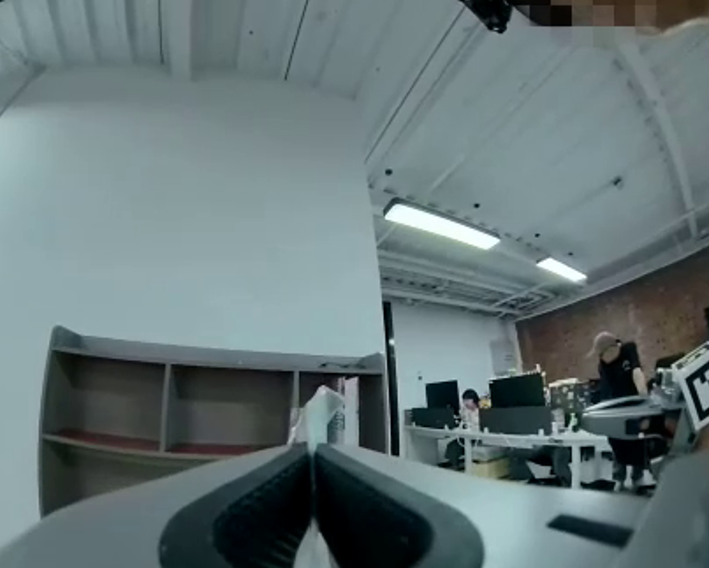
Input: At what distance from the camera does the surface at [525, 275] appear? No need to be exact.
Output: Maybe 415 centimetres.
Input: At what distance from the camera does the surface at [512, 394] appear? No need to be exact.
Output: Maybe 237 centimetres.
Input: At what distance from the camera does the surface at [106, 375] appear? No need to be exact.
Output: Maybe 49 centimetres.
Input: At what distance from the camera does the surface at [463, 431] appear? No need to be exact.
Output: Maybe 272 centimetres.
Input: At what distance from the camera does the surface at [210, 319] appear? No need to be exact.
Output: Maybe 69 centimetres.
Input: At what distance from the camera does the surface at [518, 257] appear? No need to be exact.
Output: Maybe 323 centimetres.
